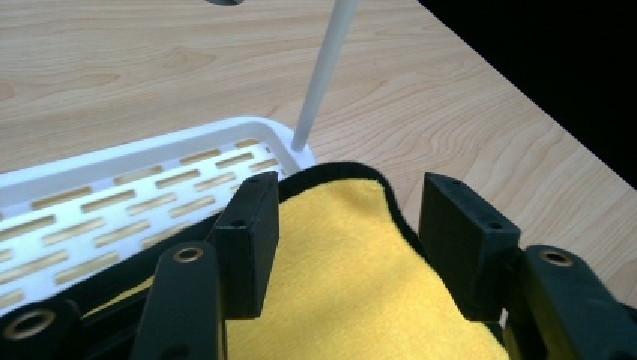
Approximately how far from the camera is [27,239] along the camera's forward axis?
13.1 centimetres

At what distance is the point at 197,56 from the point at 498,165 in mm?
250

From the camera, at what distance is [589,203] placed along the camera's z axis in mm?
271

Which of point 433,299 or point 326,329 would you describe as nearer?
point 326,329

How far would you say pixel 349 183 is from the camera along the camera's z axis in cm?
16.9

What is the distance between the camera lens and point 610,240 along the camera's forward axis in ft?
0.824

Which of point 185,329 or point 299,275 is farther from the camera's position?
point 299,275

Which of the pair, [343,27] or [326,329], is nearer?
[343,27]

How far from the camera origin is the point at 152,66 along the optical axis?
0.221 metres

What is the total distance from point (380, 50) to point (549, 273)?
295mm

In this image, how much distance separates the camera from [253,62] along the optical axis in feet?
0.830

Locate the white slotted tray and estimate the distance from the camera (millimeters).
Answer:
[113, 195], 151 millimeters

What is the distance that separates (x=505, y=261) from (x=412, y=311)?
0.342ft

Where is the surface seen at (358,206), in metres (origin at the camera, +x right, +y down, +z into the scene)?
(0.021, 0.014, 0.174)

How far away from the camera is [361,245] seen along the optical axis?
0.561 ft

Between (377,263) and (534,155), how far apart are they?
8.24 inches

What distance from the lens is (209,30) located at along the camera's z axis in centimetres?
26.0

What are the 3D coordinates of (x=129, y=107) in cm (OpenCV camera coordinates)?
(-11.5, -4.5, 19.7)
